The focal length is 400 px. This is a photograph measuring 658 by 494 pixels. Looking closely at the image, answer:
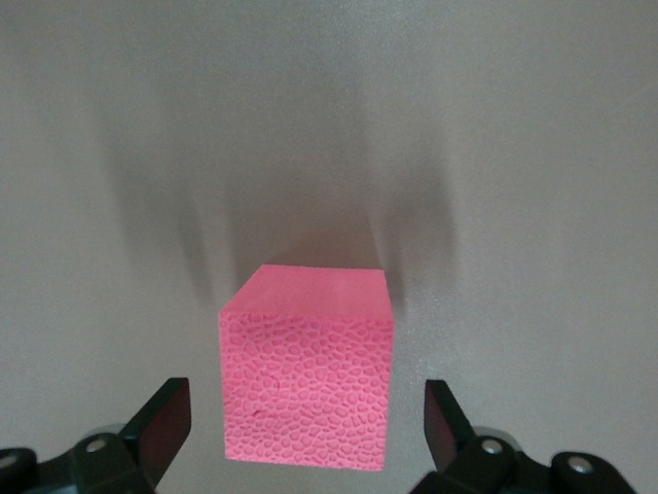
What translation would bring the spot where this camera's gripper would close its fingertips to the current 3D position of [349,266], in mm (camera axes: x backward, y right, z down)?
(-27, 18, -55)

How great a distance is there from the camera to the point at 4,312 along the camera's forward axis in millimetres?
210

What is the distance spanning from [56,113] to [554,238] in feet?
0.78

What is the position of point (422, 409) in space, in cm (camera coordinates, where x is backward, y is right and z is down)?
(-20.5, 4.6, 8.1)

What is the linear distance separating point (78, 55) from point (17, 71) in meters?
0.03

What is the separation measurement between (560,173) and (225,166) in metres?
0.15

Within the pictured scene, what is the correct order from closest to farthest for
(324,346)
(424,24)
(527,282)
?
1. (324,346)
2. (424,24)
3. (527,282)

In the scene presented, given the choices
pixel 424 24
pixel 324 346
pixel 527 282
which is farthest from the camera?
pixel 527 282

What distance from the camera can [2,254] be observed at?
0.664 ft

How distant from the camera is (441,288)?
19.0 cm

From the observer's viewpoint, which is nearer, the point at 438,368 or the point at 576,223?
the point at 576,223

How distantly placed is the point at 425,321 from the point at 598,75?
5.11 inches

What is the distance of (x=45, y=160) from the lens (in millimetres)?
190

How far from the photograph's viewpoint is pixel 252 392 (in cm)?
14.1

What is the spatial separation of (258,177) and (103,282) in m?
0.10

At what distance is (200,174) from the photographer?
18.6 cm

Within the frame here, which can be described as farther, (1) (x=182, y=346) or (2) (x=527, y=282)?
(1) (x=182, y=346)

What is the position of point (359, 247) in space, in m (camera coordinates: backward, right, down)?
(-0.188, 0.013, -0.002)

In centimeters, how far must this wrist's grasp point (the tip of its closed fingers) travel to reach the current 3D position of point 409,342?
6.1

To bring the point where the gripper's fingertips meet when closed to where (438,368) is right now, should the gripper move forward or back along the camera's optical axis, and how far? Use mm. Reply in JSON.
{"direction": "forward", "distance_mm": 35}

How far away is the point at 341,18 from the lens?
0.548 feet

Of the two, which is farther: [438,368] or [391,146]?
[438,368]

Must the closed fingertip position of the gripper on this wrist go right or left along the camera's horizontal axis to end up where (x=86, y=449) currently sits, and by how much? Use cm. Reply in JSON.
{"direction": "left", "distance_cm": 5.3}

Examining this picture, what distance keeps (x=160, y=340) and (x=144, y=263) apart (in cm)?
4.1

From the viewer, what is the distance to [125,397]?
0.711ft

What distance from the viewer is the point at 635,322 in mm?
187

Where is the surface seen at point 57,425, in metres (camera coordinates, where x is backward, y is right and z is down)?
(-0.224, -0.156, 0.099)
